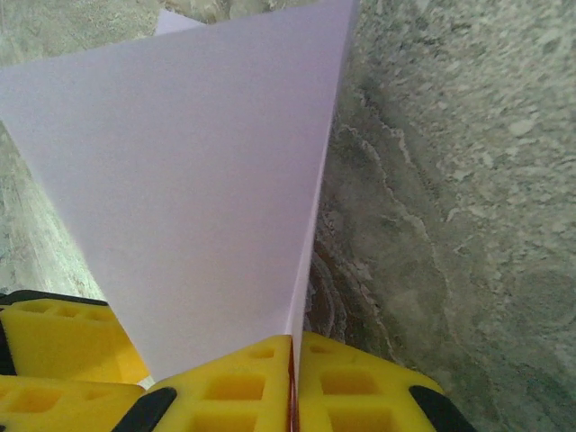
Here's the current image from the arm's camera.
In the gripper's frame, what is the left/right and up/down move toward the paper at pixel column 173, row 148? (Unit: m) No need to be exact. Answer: 0.04 m left / 0.04 m up.
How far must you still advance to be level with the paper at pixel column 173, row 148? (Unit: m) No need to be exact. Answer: 0.04 m forward.
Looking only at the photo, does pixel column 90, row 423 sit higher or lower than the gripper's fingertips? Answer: Lower.
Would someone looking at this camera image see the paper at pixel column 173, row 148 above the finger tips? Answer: Yes.
